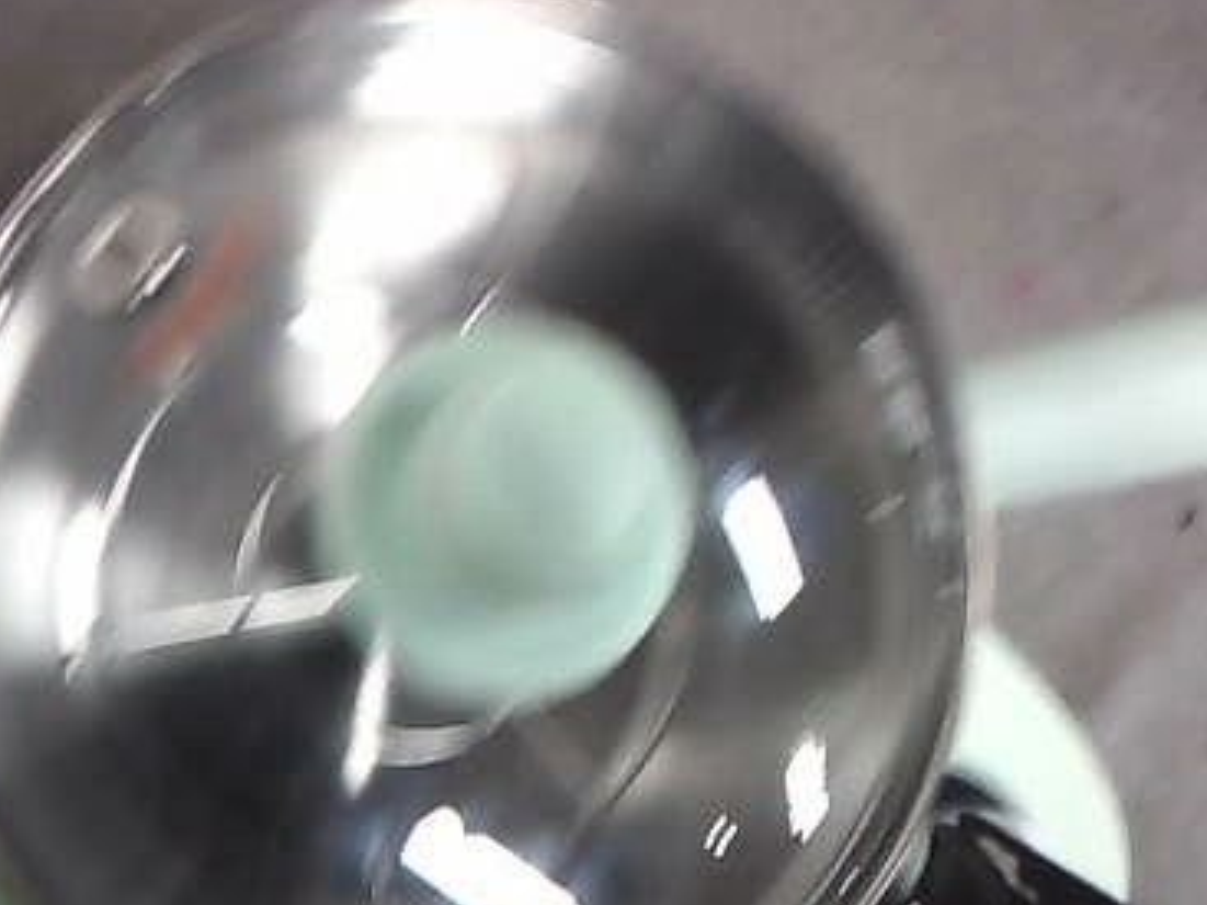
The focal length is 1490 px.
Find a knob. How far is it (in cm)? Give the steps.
Pixel: (508, 515)
Endpoints: (415, 349), (614, 664)
Apparent size = √((614 - 415)² + (664 - 349)²) = 373 px
True size ≈ 4.8 cm
Depth = focal length · true size / apparent size = 1490 · 4.8 / 373 = 19.2 cm
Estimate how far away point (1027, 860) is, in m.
0.11
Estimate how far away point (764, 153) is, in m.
0.23
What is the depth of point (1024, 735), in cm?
32.0
